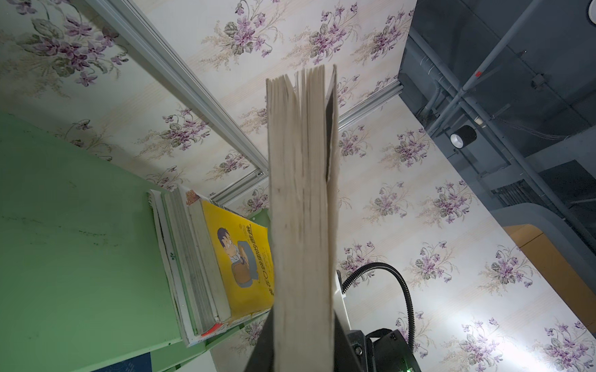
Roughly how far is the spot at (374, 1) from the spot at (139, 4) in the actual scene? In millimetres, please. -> 468
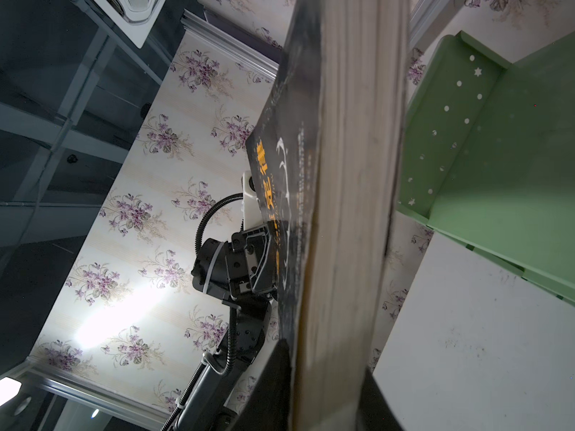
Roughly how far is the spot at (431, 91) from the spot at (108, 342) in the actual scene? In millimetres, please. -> 991
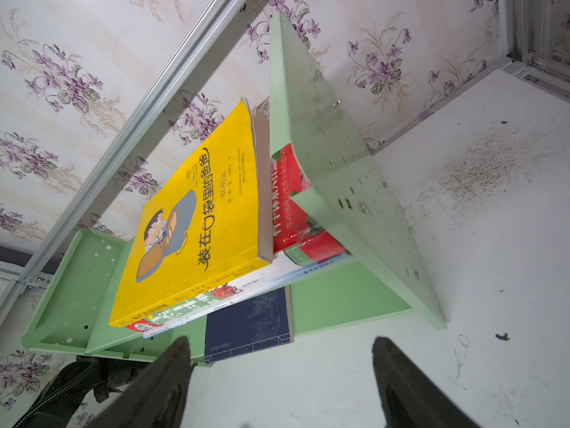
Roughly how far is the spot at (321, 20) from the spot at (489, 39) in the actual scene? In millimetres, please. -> 318
